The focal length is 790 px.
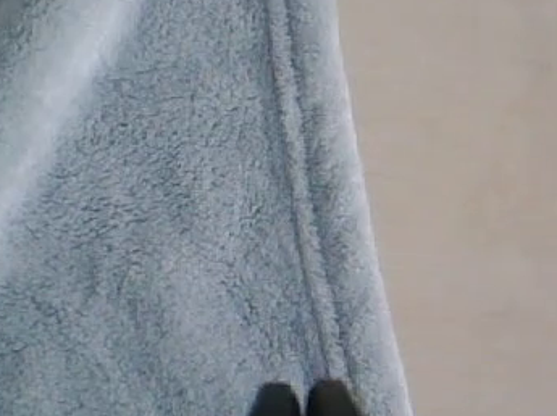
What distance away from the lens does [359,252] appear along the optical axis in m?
0.234

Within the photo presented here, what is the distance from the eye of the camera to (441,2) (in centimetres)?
25.5

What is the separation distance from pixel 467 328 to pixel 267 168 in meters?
0.078

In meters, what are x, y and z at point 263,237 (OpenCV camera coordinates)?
(-0.004, 0.009, 0.232)

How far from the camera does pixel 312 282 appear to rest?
23.2 cm

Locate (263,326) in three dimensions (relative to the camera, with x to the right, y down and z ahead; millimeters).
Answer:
(-4, 34, 227)

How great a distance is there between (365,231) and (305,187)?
22 mm

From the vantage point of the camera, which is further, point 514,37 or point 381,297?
point 514,37

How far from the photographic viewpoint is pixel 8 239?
217 millimetres

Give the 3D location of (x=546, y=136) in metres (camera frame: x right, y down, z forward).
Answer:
(0.087, -0.023, 0.257)

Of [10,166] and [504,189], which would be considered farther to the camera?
[504,189]

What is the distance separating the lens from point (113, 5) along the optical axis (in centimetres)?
23.7

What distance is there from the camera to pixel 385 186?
24.0 cm

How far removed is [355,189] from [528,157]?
6.1 cm

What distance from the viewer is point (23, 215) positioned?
8.65 inches

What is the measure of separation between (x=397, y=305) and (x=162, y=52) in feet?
0.334

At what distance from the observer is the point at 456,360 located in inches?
9.30

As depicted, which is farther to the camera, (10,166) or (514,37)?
(514,37)

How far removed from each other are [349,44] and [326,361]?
0.319ft

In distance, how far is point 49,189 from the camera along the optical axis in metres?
0.223

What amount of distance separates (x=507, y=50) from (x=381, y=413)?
124 millimetres
